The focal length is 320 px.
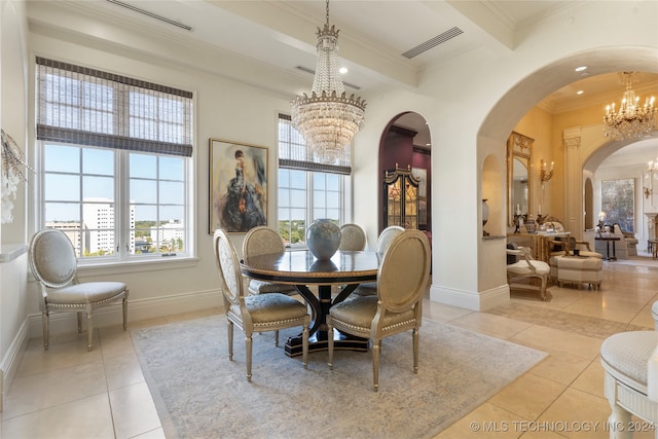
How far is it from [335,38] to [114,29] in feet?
7.98

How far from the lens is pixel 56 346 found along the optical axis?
2941 millimetres

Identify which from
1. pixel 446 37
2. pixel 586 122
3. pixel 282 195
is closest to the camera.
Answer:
pixel 446 37

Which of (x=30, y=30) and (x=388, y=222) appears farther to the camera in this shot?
(x=388, y=222)

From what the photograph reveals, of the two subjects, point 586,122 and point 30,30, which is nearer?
point 30,30

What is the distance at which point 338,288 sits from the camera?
182 inches

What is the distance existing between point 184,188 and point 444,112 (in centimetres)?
368

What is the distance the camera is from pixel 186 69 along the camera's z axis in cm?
406

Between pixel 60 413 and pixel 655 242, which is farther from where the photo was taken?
pixel 655 242

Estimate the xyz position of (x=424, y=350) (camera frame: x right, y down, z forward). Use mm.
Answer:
(845, 1161, 2855)

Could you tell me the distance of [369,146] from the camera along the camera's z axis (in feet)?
18.4

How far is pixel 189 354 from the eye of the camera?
2781 mm

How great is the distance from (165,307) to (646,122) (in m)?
7.83

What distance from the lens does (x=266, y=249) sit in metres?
3.67

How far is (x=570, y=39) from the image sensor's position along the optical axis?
3.34m

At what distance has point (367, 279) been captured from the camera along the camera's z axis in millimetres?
2434

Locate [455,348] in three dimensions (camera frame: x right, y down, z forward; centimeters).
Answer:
(115, 116, 290)

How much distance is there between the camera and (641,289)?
530cm

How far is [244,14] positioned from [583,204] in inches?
307

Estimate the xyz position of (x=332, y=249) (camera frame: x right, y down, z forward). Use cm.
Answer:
(3, 28, 300)

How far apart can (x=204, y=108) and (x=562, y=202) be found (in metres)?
7.59

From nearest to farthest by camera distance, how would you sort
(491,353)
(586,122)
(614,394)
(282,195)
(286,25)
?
(614,394) → (491,353) → (286,25) → (282,195) → (586,122)

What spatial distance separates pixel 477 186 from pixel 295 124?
2.46 meters
